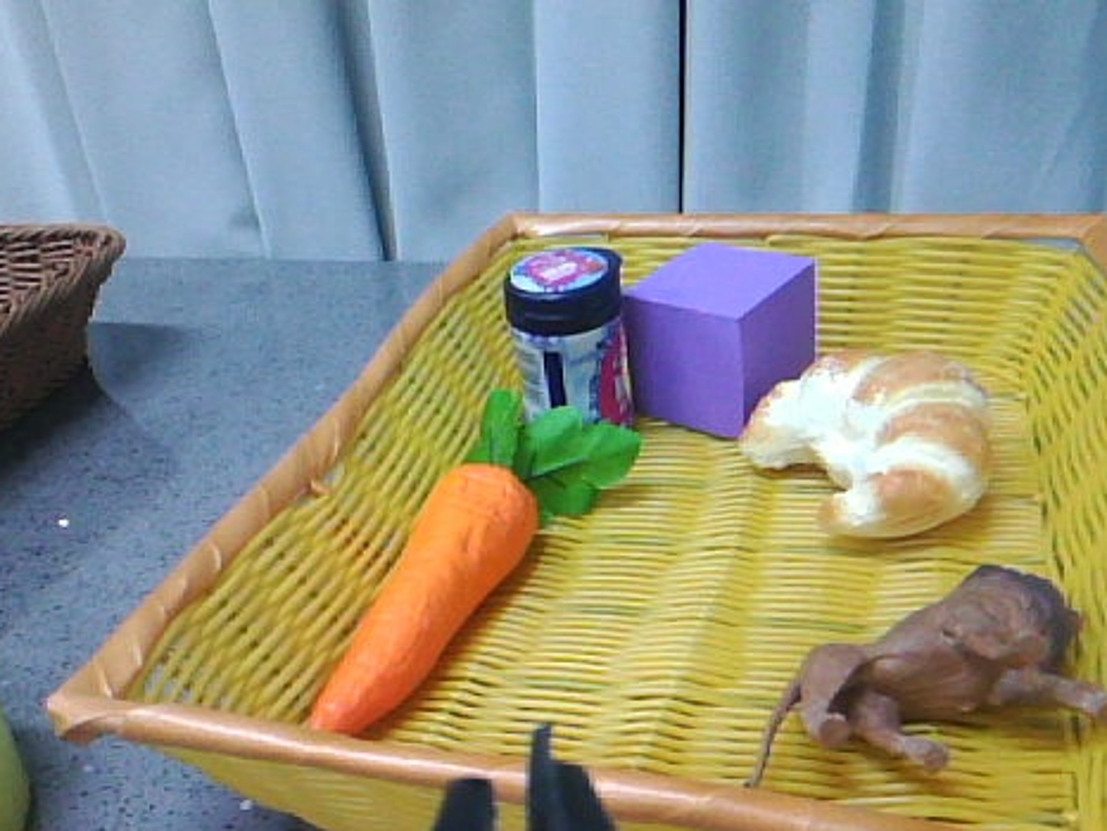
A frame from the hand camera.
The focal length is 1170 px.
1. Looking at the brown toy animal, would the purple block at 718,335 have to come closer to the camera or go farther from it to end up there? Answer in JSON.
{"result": "closer"}
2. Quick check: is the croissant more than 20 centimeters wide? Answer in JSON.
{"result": false}
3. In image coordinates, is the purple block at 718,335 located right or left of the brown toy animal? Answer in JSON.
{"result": "left"}
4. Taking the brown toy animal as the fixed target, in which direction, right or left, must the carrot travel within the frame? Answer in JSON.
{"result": "right"}
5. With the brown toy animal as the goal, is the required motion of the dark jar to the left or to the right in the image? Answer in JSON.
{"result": "right"}
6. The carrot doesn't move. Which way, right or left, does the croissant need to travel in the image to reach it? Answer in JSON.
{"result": "left"}
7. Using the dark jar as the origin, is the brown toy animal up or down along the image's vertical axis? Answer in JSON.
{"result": "down"}
